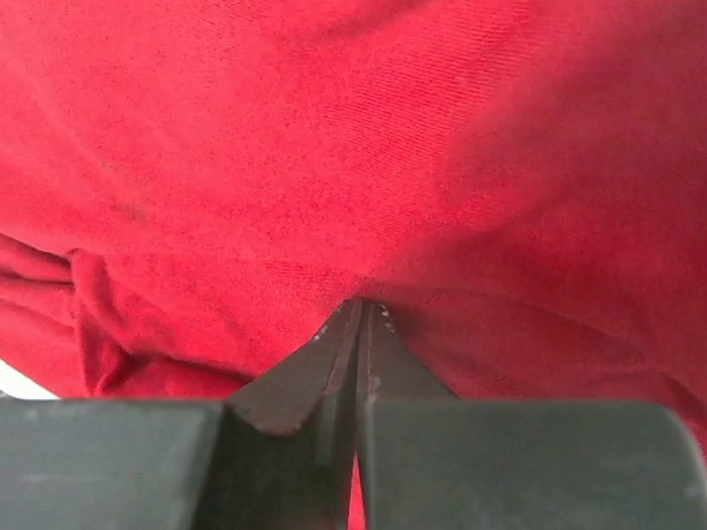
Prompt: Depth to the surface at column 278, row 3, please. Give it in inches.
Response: 4.4 in or so.

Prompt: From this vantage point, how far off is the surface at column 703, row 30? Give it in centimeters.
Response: Approximately 8.2 cm.

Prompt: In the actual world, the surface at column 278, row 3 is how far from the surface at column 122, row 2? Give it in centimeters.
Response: Approximately 4.6 cm.

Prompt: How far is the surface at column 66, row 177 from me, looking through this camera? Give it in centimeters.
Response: Its depth is about 17.1 cm.

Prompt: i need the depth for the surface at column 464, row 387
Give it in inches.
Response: I'd estimate 5.4 in.

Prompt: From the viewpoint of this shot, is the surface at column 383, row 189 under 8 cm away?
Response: No

